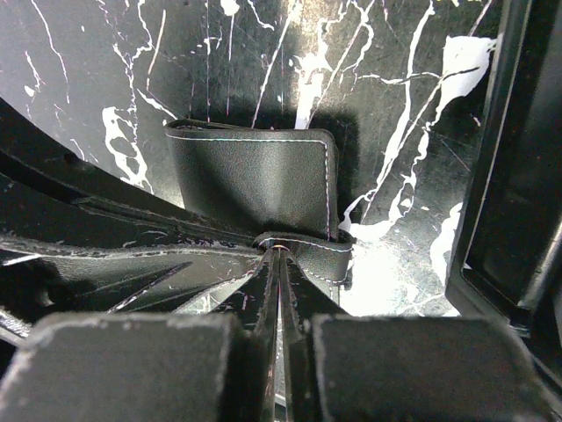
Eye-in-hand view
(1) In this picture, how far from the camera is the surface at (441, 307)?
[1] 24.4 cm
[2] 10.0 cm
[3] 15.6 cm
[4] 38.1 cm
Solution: 3
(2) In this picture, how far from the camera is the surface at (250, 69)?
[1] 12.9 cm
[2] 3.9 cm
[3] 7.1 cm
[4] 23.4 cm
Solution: 1
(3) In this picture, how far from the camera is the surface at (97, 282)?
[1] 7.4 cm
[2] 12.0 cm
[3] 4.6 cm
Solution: 2
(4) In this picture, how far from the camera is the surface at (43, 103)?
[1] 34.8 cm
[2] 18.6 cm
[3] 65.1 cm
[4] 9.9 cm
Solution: 2
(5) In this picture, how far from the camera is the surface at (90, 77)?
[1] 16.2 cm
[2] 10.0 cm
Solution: 1
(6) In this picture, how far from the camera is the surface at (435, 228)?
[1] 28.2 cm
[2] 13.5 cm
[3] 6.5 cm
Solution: 2
